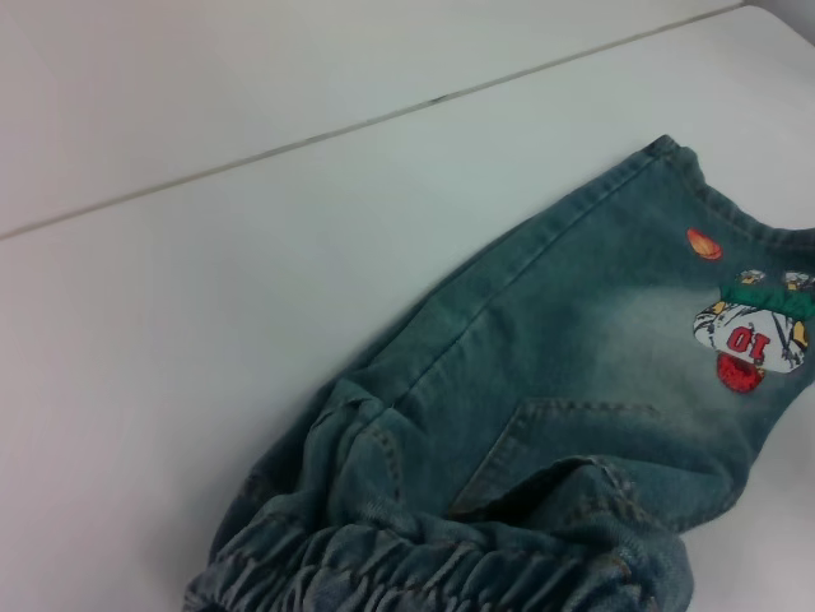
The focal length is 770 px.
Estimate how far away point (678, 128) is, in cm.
60.9
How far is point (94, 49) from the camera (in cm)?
46.0
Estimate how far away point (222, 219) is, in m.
0.41
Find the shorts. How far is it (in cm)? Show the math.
Pixel: (573, 422)
Edges: (374, 342), (688, 531)
Apparent size = √((688 − 374)² + (531 − 342)²) = 366 px
Physical size ≈ 17.6 cm
Depth = focal length × physical size / apparent size = 770 × 17.6 / 366 = 37.0 cm
